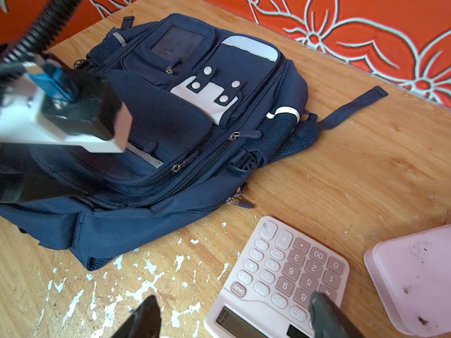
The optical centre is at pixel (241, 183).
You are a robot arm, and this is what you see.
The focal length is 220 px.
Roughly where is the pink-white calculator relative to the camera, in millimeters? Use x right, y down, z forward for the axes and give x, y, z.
(22, 134, 219)
